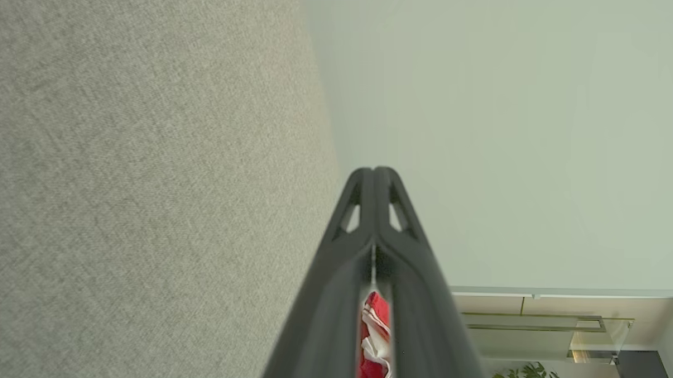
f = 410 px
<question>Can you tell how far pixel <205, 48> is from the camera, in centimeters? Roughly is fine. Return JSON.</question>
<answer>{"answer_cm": 25}</answer>
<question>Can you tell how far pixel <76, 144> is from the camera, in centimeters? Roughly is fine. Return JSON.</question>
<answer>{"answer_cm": 17}</answer>
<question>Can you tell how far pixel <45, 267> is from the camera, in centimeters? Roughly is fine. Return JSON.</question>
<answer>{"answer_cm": 16}</answer>
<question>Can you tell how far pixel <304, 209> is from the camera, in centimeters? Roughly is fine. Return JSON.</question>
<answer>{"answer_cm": 43}</answer>
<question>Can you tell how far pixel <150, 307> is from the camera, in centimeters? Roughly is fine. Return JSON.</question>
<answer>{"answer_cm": 21}</answer>
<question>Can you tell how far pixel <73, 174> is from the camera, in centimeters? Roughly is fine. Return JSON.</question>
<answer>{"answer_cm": 17}</answer>
